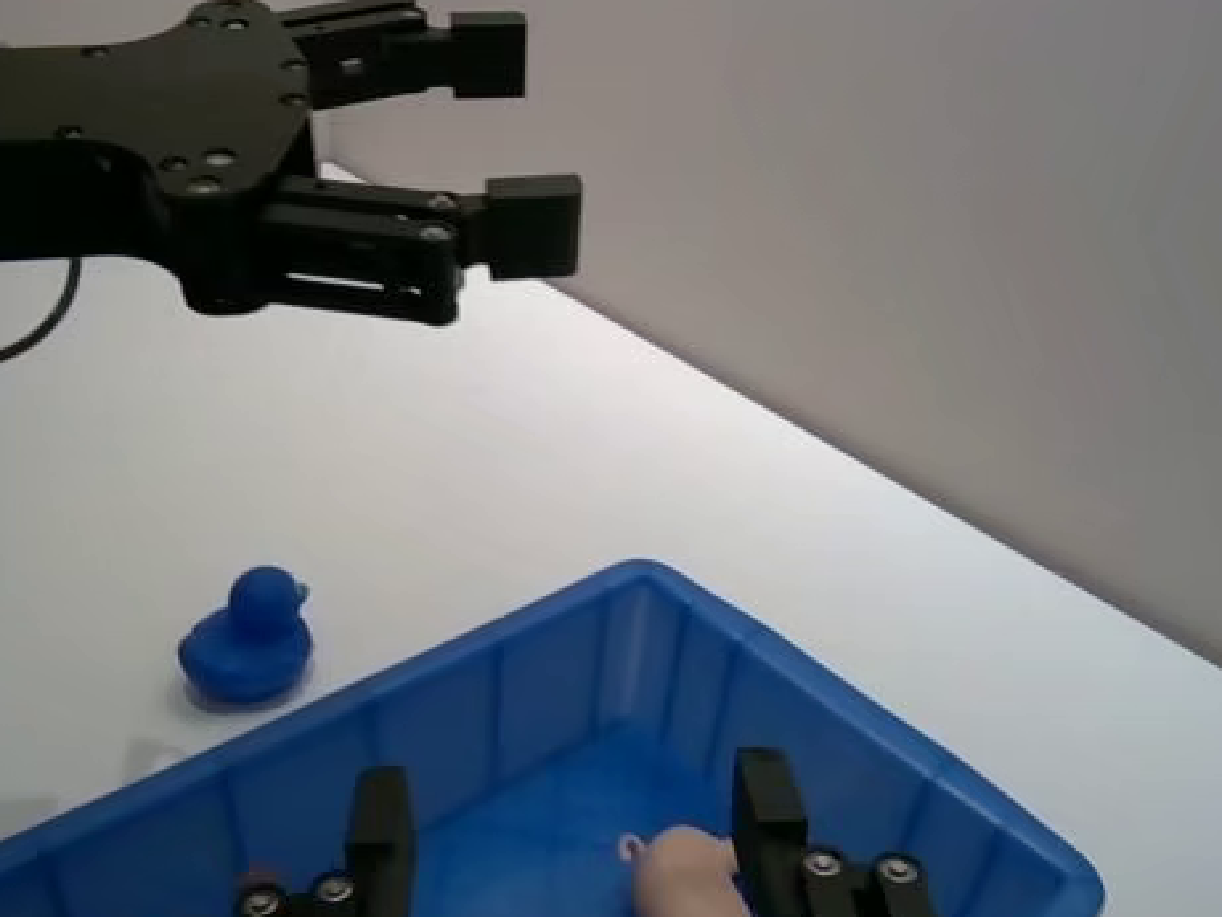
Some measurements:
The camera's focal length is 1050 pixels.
- I'm wondering whether the small blue toy duck at (247, 642) is less wide than 4 cm.
= No
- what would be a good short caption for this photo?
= robot grippers around a plastic bin
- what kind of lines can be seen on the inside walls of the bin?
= vertical ridges
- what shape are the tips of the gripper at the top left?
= blocky and rectangular
